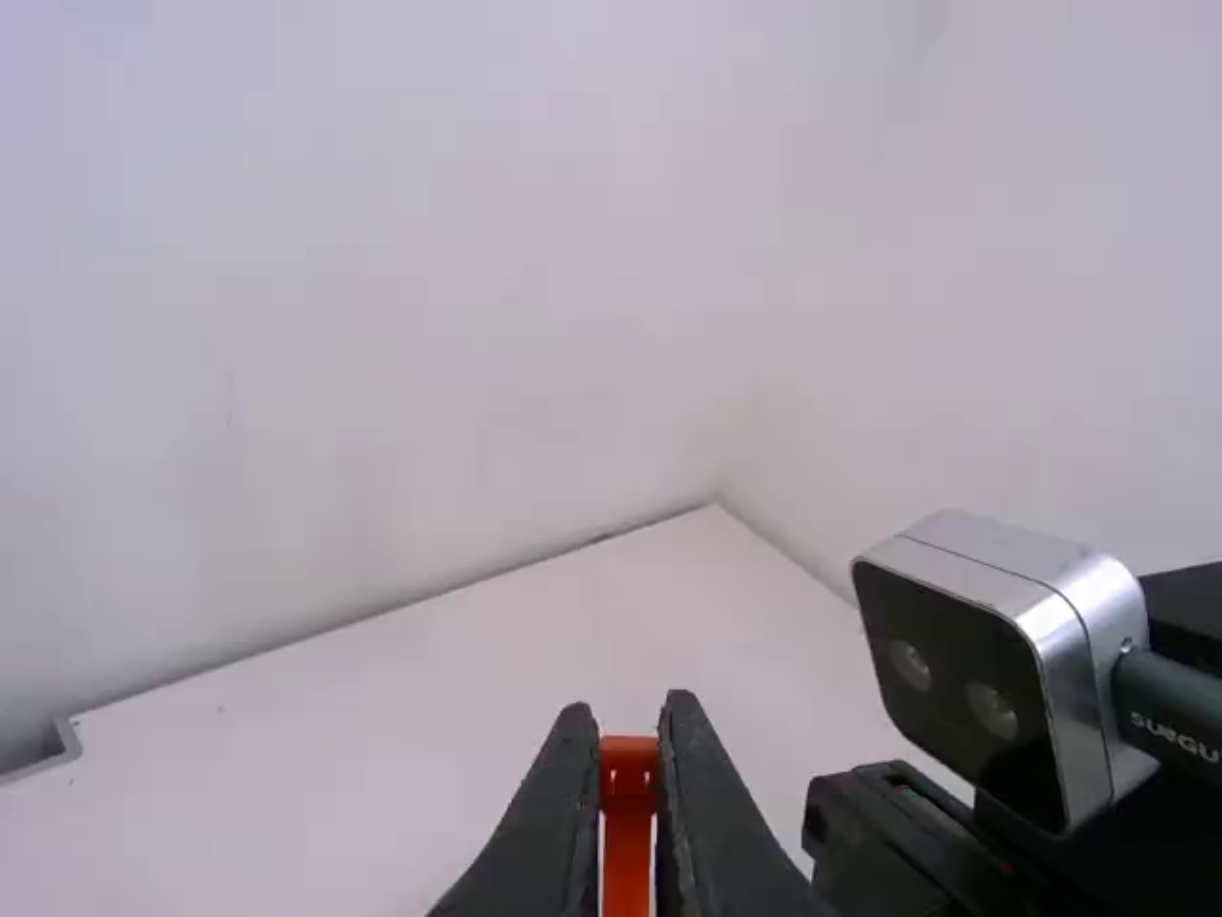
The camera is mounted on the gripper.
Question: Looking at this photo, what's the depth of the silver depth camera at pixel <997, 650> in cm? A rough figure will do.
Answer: 11 cm

